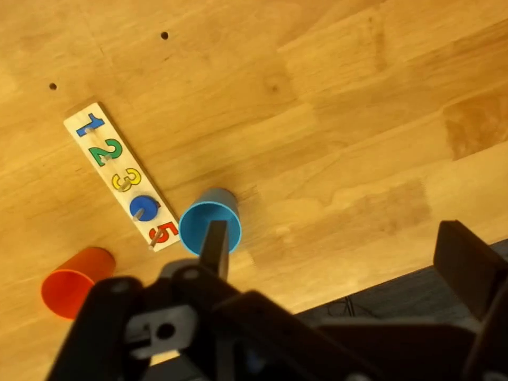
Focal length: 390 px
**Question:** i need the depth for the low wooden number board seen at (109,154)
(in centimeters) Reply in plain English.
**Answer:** In this image, the depth of the low wooden number board seen at (109,154) is roughly 52.1 centimeters.

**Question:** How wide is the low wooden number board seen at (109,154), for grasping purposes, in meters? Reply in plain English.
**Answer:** In reality, the low wooden number board seen at (109,154) is 0.055 meters wide.

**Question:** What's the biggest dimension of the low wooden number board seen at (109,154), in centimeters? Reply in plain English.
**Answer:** The real-world length of the low wooden number board seen at (109,154) comes to approximately 21.6 centimeters.

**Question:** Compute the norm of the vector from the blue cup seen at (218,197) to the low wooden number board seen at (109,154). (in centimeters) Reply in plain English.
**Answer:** The Euclidean distance from the blue cup seen at (218,197) to the low wooden number board seen at (109,154) measures 16.1 centimeters.

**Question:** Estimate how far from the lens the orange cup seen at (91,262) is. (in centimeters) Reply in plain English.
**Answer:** The orange cup seen at (91,262) has a depth from the camera of 53.2 centimeters.

